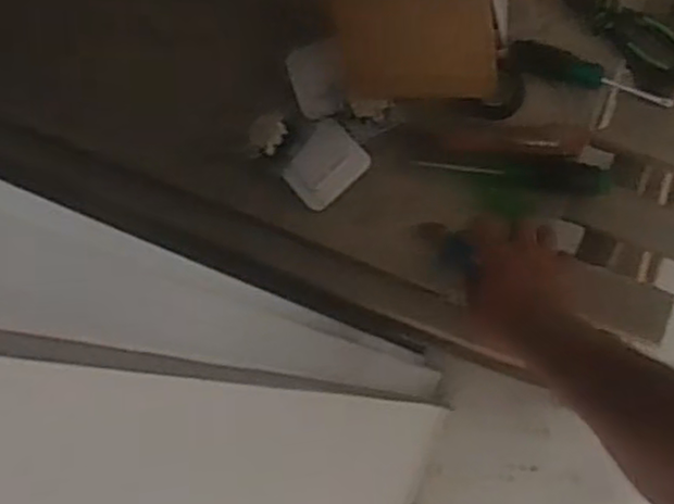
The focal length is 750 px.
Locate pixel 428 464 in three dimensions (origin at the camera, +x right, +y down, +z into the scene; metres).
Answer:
(0.164, 0.350, 1.290)

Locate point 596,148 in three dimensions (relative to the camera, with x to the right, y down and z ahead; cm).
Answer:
(26.6, -10.5, 72.4)

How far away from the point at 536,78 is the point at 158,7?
45.8 cm

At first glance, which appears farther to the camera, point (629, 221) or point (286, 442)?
point (286, 442)

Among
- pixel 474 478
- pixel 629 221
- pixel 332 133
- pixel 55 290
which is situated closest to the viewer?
pixel 55 290

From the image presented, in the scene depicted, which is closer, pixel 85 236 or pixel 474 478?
pixel 85 236

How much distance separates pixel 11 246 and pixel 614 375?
339 millimetres

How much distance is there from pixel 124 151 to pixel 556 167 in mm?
444

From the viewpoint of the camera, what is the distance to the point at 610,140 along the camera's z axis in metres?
0.720

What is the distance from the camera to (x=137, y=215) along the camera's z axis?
81.4cm

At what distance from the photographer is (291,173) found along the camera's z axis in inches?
31.15

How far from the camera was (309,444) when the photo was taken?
1.303 meters

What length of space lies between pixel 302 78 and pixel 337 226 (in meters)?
0.164

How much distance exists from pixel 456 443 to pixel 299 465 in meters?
0.255

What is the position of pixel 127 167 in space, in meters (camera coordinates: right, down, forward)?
(-0.204, -0.091, 0.827)

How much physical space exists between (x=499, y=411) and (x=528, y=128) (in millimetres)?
654

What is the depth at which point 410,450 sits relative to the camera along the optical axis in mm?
1296

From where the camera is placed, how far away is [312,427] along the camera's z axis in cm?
130.3

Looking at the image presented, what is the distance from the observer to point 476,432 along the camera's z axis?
1271 mm

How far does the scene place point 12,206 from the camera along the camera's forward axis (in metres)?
0.383

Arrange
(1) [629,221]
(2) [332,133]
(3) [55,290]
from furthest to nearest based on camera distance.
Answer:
1. (2) [332,133]
2. (1) [629,221]
3. (3) [55,290]

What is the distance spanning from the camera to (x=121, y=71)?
0.856 m
